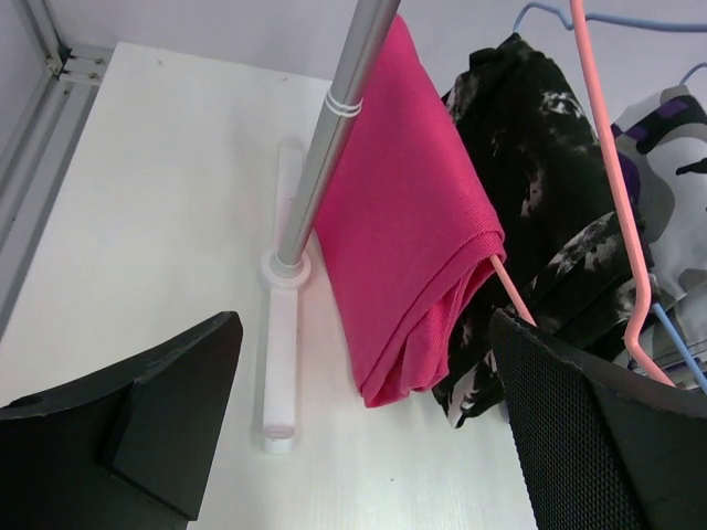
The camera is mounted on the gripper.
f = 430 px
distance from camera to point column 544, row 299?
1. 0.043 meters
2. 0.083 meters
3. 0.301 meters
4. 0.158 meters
3
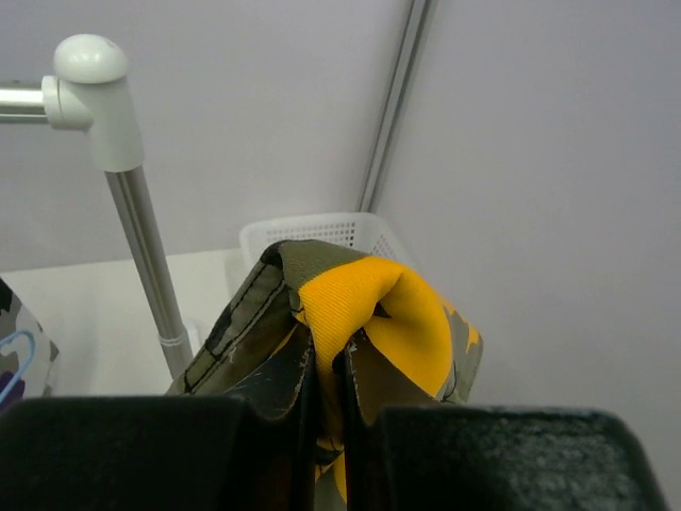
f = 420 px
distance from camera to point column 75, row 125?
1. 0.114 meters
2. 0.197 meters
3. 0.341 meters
2
